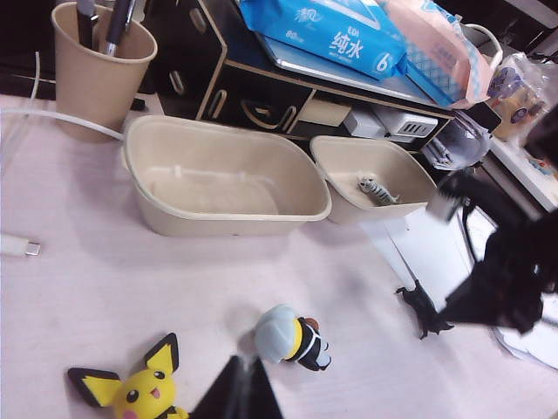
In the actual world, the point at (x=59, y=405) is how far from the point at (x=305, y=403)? 15.8 centimetres
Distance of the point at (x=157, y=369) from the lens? 22.9 centimetres
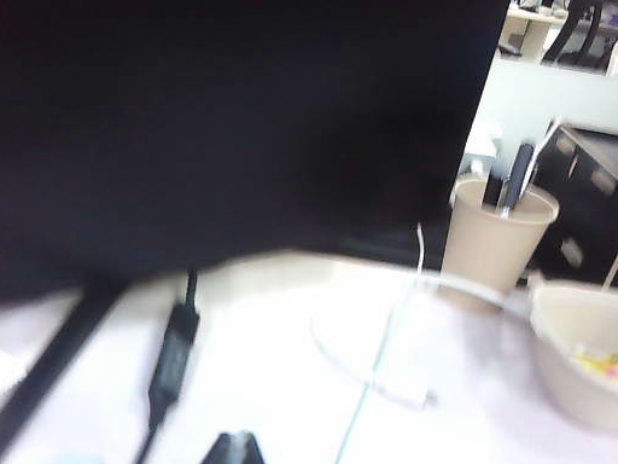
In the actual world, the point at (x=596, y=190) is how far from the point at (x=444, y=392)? 21.5 centimetres
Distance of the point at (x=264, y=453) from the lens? 29.4 centimetres
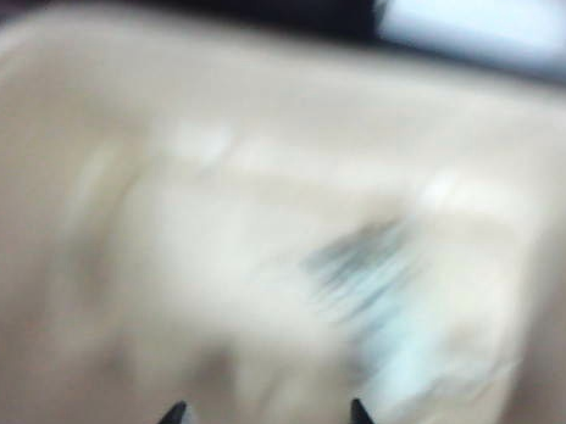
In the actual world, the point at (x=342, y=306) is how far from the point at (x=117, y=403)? 6.7 centimetres
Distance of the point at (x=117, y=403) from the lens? 15.4 centimetres
